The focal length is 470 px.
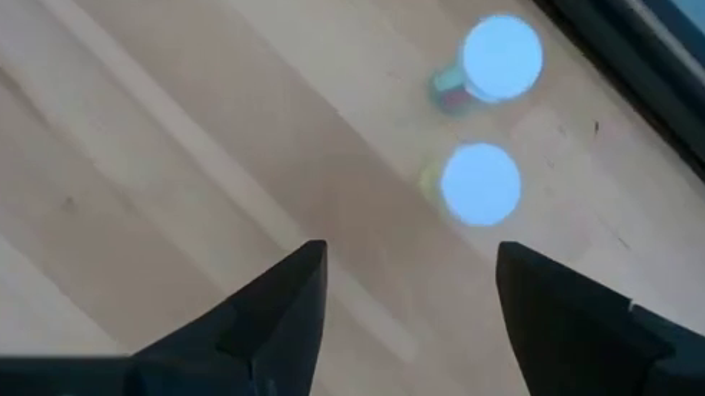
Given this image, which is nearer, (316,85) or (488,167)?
(488,167)

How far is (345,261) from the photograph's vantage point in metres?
0.210

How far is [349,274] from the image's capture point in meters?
0.210

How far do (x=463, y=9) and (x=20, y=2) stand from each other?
0.638ft

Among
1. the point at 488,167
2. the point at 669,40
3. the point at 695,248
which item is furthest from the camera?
the point at 695,248

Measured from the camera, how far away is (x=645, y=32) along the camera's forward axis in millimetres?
192

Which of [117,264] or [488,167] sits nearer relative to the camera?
[488,167]

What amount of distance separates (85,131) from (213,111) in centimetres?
5.6

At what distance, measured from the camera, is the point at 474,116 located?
0.209 m

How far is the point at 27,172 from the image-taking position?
204 millimetres

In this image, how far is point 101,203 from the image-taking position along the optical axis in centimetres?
20.6

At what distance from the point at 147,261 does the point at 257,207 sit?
5.4 cm

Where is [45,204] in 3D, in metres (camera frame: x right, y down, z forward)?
(-0.134, 0.003, 0.205)

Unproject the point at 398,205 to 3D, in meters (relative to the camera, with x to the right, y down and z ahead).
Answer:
(0.021, 0.003, 0.210)

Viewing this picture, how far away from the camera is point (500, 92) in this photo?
14.8 centimetres

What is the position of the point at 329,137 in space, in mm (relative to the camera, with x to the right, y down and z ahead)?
(-10, -27, 207)

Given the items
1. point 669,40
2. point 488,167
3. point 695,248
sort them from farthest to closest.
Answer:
point 695,248 > point 669,40 > point 488,167

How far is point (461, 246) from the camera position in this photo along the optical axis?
0.693 feet

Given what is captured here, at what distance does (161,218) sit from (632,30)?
8.74 inches

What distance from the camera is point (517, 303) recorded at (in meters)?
0.092

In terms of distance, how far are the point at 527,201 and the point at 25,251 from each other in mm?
225

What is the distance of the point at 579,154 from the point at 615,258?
53mm
